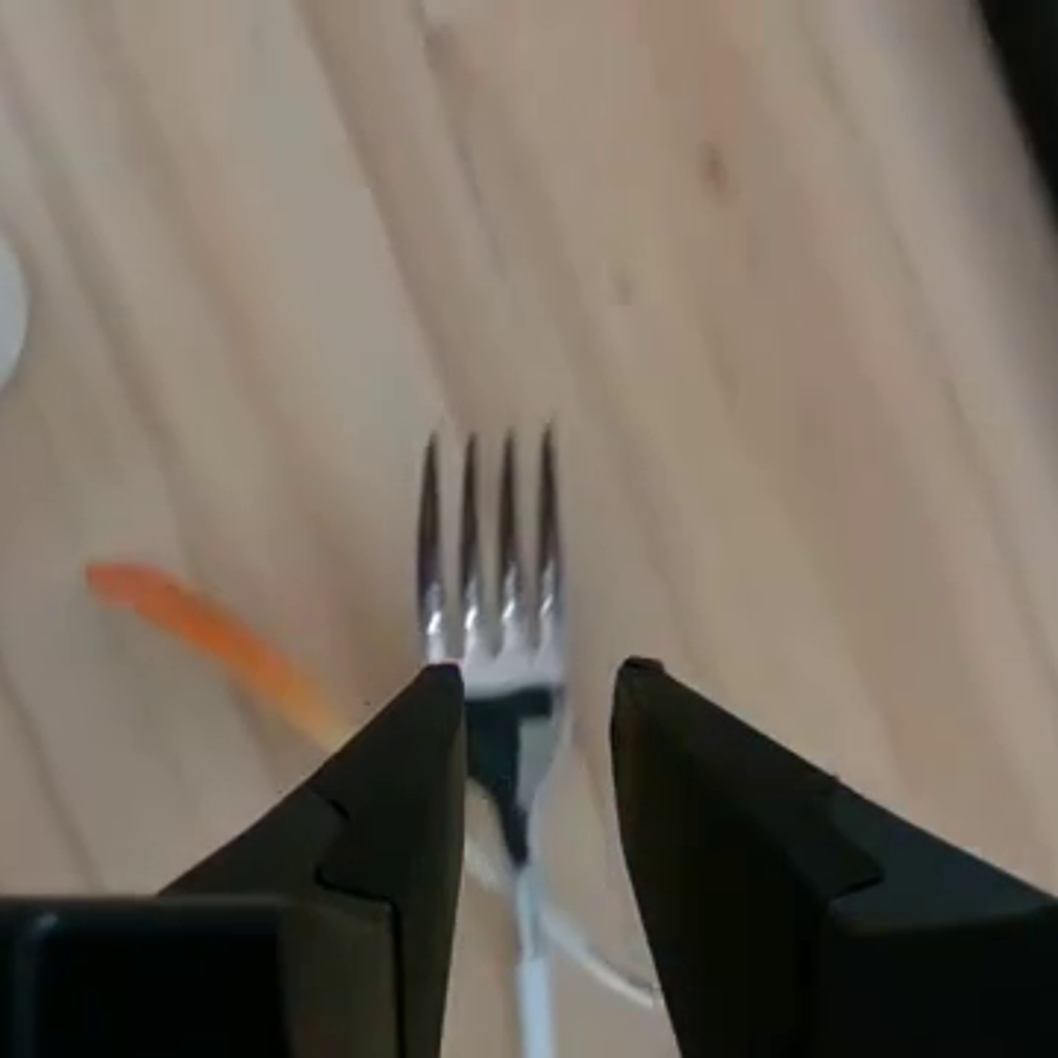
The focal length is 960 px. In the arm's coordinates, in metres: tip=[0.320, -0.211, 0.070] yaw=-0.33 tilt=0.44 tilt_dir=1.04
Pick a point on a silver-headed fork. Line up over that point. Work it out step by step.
Silver-headed fork: at (495, 639)
Where the gripper would land: (486, 662)
Error right in the image: about 0.002 m
Error up in the image: about 0.005 m
Image right, in the arm's axes = (cos(yaw), sin(yaw)) = (cos(-0.33), sin(-0.33)) = (0.946, -0.324)
Image up, in the arm's axes = (-sin(yaw), cos(yaw)) = (0.324, 0.946)
Move = error right * image right + error up * image up = 0.002 * (0.946, -0.324) + 0.005 * (0.324, 0.946) = (0.004, 0.004) m
Target = tip + move = (0.320, -0.211) + (0.004, 0.004) = (0.324, -0.207) m
Length of the move = sqrt(0.004^2 + 0.004^2) = 0.006 m
Lined up already (within 0.02 m)? 0.006 < 0.02, so yes
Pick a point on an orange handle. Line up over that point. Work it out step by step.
Orange handle: at (207, 636)
Where the gripper would land: (486, 662)
Error right in the image: about -0.051 m
Error up in the image: about 0.005 m
Image right, in the arm's axes = (cos(yaw), sin(yaw)) = (cos(-0.33), sin(-0.33)) = (0.946, -0.324)
Image up, in the arm's axes = (-sin(yaw), cos(yaw)) = (0.324, 0.946)
Move = error right * image right + error up * image up = -0.051 * (0.946, -0.324) + 0.005 * (0.324, 0.946) = (-0.047, 0.021) m
Target = tip + move = (0.320, -0.211) + (-0.047, 0.021) = (0.273, -0.190) m
Length of the move = sqrt((-0.047)^2 + 0.021^2) = 0.051 m
Lined up already (within 0.02 m)? 0.051 >= 0.02, so no
